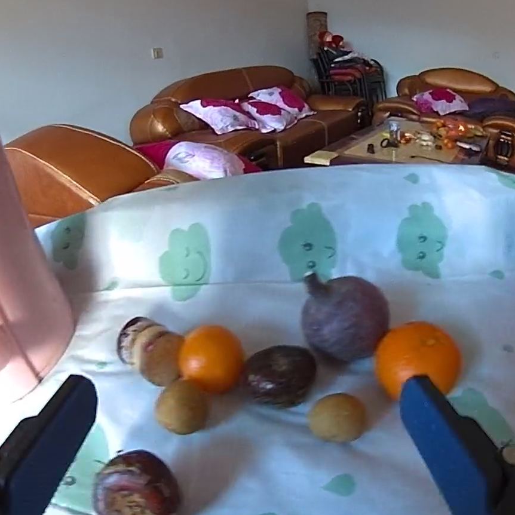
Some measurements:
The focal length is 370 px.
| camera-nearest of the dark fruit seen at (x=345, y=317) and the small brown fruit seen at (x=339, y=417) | The small brown fruit. |
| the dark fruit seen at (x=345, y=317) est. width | 2 in. |
